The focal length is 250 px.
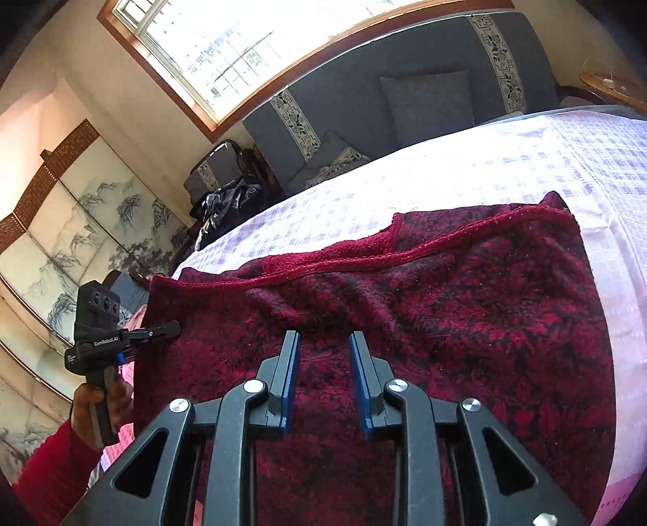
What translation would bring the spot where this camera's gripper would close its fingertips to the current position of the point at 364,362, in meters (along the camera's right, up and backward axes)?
(0.016, 0.001, 0.036)

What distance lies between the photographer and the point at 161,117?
3.950 feet

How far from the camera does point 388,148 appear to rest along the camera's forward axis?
950mm

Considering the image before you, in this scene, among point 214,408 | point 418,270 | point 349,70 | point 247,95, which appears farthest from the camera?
point 247,95

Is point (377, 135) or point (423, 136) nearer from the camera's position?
point (423, 136)

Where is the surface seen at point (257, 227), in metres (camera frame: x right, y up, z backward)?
(-0.121, 0.088, -0.460)

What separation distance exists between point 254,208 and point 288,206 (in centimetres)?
61.6

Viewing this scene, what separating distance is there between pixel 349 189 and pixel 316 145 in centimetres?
87.7

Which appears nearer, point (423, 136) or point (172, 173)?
point (423, 136)

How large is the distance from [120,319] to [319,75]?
168.8 centimetres

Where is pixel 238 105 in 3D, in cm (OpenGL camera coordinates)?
(-48.6, 98.6, -116.5)

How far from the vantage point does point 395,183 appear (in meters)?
0.30

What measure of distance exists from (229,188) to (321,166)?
0.45 meters

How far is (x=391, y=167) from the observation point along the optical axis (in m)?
0.33

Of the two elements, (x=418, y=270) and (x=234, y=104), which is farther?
(x=234, y=104)

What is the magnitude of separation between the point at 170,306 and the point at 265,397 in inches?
9.90

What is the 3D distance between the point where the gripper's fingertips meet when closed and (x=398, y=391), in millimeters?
61

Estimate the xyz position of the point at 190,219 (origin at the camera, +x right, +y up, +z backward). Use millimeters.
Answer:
(-1076, 440, -1819)

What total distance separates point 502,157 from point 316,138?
3.311ft

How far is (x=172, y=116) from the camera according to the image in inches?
47.40

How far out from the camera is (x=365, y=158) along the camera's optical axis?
1.00 m

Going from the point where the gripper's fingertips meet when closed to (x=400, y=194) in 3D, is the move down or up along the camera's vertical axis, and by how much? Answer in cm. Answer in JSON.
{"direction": "up", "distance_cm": 13.2}

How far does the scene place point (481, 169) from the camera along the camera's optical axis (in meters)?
0.23

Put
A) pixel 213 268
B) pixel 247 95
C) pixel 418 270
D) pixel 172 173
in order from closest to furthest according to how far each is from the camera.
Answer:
1. pixel 418 270
2. pixel 213 268
3. pixel 247 95
4. pixel 172 173

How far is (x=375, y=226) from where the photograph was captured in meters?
0.27

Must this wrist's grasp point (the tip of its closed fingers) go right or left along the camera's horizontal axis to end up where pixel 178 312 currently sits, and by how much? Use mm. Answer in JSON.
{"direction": "left", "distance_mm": 173}

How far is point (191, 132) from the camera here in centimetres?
131.0
